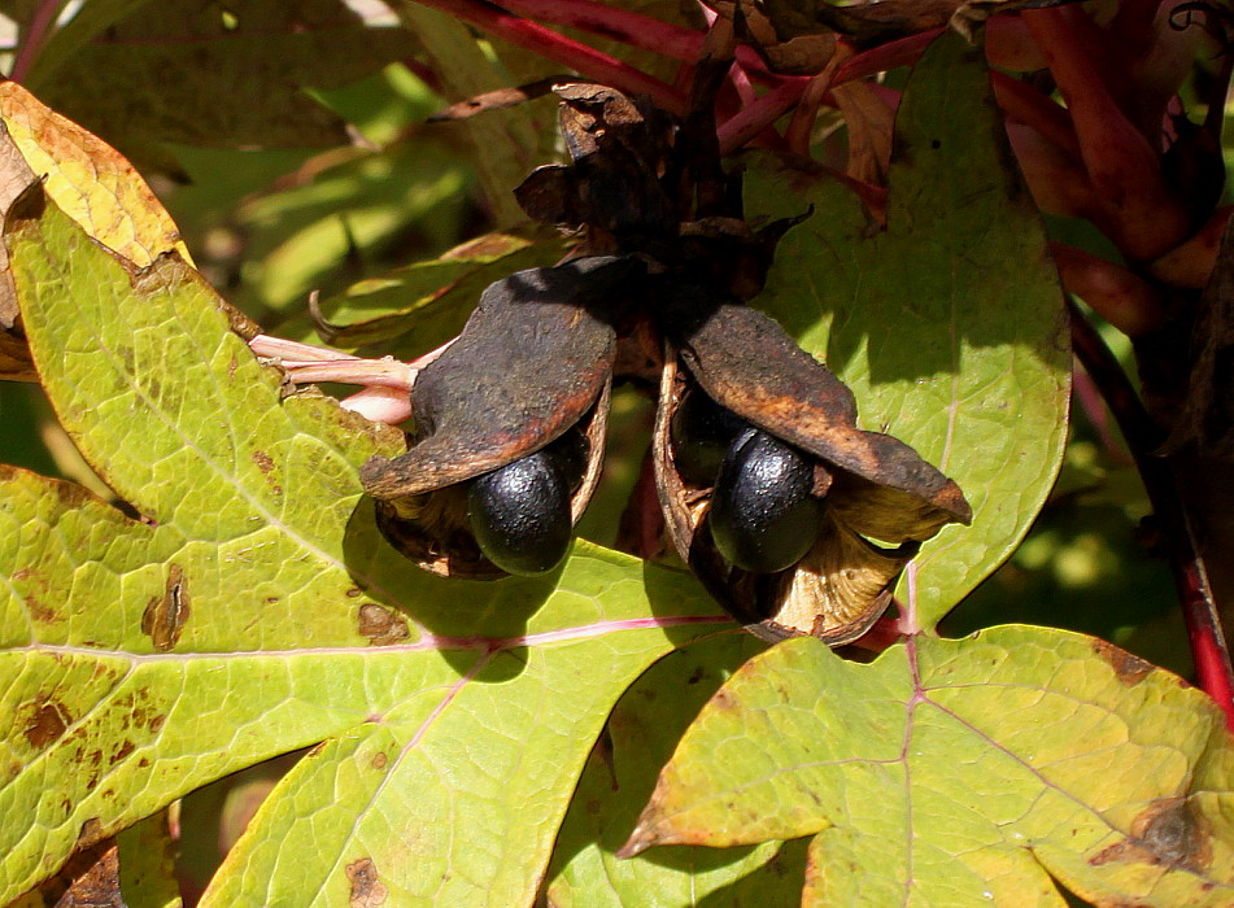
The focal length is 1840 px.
Depth to the green peony leaf at (938, 310), please. Answer in a sentence.

In this image, the depth of the green peony leaf at (938, 310) is roughly 5.1 inches.

How far is the glossy black seed at (764, 505) located from the green peony leaf at (938, 310)? Answer in a sentence.

A string stretched from the glossy black seed at (764, 505) to the green peony leaf at (938, 310) would measure 0.9 inches.

What distance is the brown dried seed capsule at (832, 457) from the camera at? Answer in a sentence.

The scene depth at the brown dried seed capsule at (832, 457) is 4.4 inches.

I'm trying to figure out how much farther back the surface at (871, 148) is than the glossy black seed at (764, 505). Any idea? Answer in a sentence.

From the viewpoint, the surface at (871, 148) is farther than the glossy black seed at (764, 505) by approximately 1.2 inches.

Not the pixel distance, the real one: how far is the brown dried seed capsule at (832, 457) from the surface at (1, 576)? Answer in a sentence.

The distance of the brown dried seed capsule at (832, 457) from the surface at (1, 576) is about 2.1 inches.

Is the surface at (1, 576) less than 2 inches out from the lens? True or false?

false

